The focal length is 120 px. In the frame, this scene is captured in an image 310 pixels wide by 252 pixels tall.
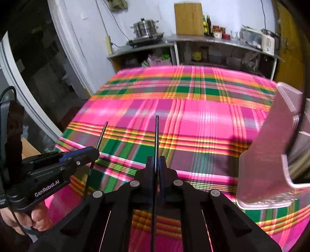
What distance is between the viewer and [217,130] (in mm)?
203

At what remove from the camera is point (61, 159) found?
0.408 feet

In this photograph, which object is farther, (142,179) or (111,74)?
(111,74)

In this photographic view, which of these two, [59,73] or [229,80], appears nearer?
[229,80]

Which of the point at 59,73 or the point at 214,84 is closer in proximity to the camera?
the point at 214,84

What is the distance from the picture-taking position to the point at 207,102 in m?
0.256

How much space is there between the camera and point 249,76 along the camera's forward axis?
12.31 inches

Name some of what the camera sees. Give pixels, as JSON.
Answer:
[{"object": "pink translucent utensil holder", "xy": [271, 151]}]

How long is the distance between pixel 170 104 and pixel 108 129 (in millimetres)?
158

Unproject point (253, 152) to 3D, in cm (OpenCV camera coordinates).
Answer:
(13.7, 3.1, 12.1)

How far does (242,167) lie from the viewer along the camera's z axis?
0.475ft

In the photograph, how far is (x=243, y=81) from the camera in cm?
29.6

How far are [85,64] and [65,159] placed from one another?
3.874 feet

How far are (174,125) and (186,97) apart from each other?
0.096 meters

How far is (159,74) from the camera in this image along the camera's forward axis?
39.8 centimetres

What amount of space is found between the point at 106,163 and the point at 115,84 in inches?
13.10

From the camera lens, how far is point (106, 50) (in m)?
1.017

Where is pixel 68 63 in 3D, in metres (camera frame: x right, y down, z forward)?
(-1.247, -0.970, 1.184)
